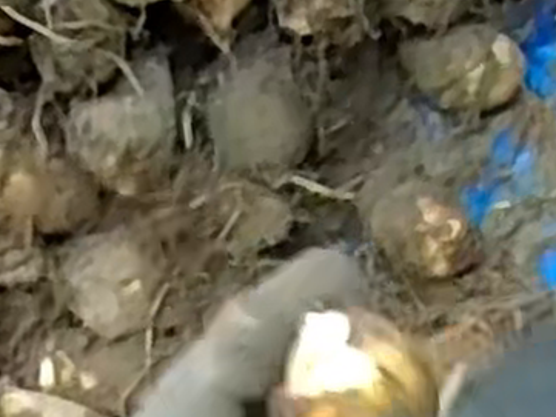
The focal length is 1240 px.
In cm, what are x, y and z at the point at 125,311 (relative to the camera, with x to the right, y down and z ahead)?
(-6.1, 4.2, 52.3)

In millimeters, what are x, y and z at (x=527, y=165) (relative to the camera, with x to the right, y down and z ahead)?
(116, -20, 569)

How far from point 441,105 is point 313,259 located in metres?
0.271

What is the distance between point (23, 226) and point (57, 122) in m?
0.045

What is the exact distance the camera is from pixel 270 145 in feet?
1.709

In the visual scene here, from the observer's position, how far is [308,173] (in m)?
0.537

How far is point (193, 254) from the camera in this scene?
519mm

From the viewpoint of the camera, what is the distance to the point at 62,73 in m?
0.479

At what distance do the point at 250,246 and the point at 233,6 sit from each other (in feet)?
0.325

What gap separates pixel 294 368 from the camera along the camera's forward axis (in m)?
0.305

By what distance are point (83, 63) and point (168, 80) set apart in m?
0.047

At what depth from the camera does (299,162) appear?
1.751ft

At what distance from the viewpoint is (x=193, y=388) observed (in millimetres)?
304

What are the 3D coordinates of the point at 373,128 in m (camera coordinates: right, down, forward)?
(0.044, -0.037, 0.576)

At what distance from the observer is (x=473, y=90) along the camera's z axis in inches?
22.07

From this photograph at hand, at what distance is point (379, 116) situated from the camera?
0.591m
